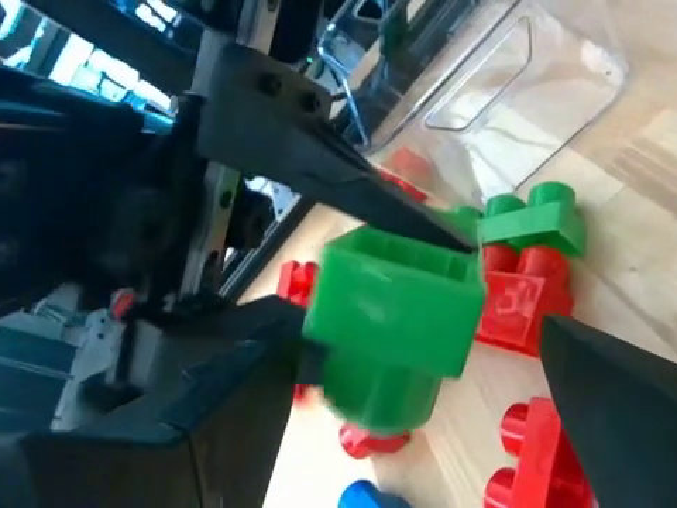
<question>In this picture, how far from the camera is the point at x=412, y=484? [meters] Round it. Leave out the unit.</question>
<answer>0.28</answer>
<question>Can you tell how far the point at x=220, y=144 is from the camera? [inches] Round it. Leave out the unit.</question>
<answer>5</answer>
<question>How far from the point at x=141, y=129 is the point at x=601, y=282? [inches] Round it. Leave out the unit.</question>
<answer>9</answer>
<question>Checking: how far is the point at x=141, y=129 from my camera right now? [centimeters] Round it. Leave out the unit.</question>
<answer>15</answer>
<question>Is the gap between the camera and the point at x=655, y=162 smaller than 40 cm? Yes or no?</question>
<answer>Yes.</answer>
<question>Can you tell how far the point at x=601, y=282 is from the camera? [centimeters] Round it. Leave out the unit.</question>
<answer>23</answer>
